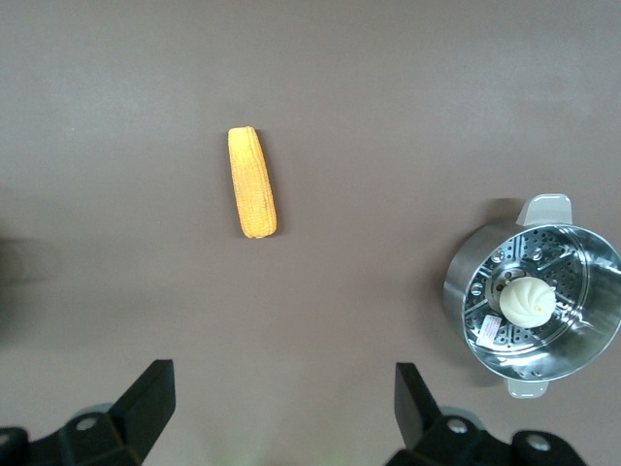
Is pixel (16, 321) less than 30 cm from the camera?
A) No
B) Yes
A) No

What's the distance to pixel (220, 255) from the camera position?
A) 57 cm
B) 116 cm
A) 57 cm

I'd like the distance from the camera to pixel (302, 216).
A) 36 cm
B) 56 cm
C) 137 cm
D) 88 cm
B) 56 cm

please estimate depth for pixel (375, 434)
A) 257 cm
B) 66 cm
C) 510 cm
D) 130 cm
B) 66 cm

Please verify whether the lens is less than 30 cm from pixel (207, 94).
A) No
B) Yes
A) No

